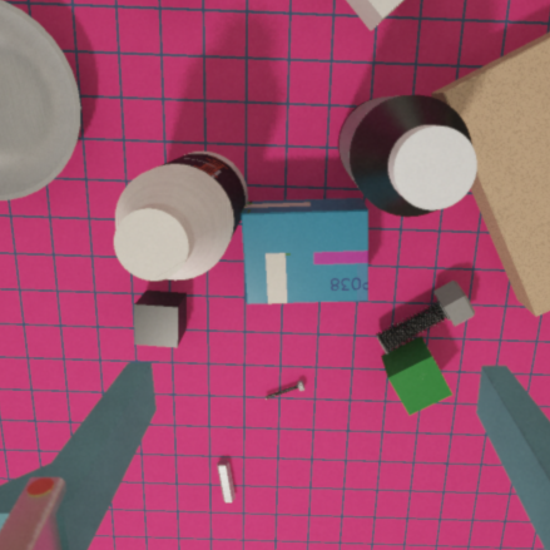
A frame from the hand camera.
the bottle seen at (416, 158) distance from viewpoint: 18.9 cm
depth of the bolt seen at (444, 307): 32.5 cm
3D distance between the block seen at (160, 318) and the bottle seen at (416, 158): 20.0 cm
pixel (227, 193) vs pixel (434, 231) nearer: pixel (227, 193)
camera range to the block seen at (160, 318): 33.3 cm
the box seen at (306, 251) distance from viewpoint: 30.1 cm
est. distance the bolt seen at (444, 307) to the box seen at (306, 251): 9.6 cm
